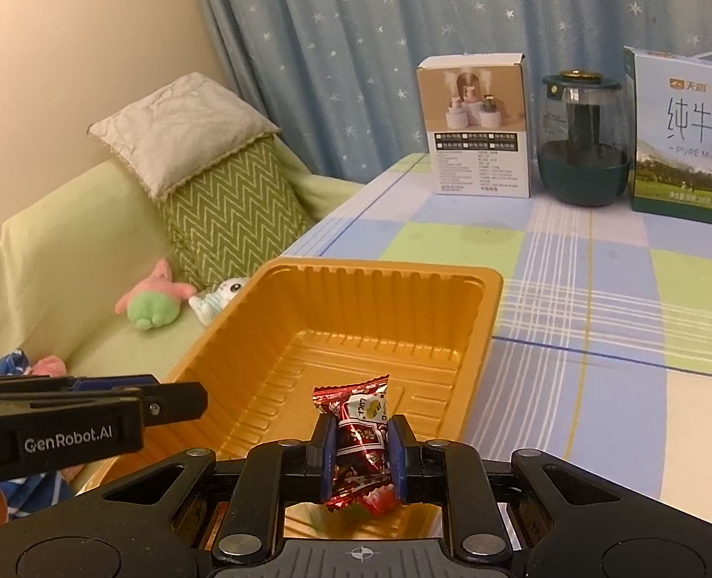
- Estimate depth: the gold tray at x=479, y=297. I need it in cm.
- Approximately 29.7 cm.
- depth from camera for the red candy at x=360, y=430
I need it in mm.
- Approximately 135 mm.
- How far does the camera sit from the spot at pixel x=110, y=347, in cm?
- About 106.4 cm.
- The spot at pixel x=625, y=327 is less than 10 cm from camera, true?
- Nope.
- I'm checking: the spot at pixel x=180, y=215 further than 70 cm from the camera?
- Yep.
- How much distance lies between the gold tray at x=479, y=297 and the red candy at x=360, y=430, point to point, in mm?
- About 189 mm apart.
